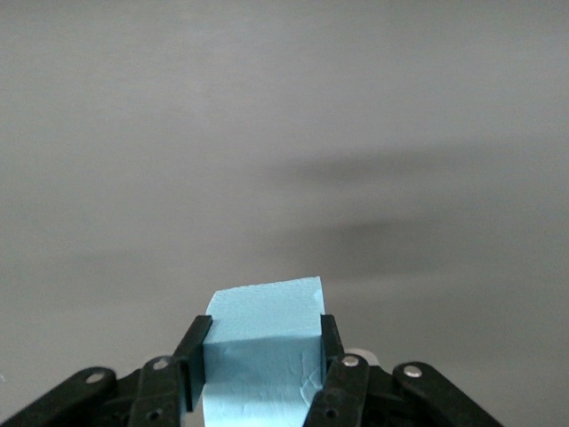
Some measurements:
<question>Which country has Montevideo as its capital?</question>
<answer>Montevideo is the capital of Uruguay.</answer>
<question>If you measured from the camera, how much farther would the point at (132,144) be than the blue block located at (263,348)?</question>
<answer>26.2 cm more distance.</answer>
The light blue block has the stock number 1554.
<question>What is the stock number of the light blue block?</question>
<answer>The light blue block's stock number is 1554.</answer>
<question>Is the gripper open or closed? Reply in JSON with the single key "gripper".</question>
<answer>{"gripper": "closed"}</answer>
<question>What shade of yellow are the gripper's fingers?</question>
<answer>They're black, not yellow.</answer>
<question>I'm trying to figure out if the point at (55,181) or the point at (457,334) is closer to the camera. Which?</question>
<answer>The point at (55,181).</answer>
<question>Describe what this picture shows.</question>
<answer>A black robot gripper at the bottom of the view has a light blue block between its fingers. Behind it is a plain grey surface with soft, blurry shadows on the right. A small part of something whitish shows behind the right finger.</answer>
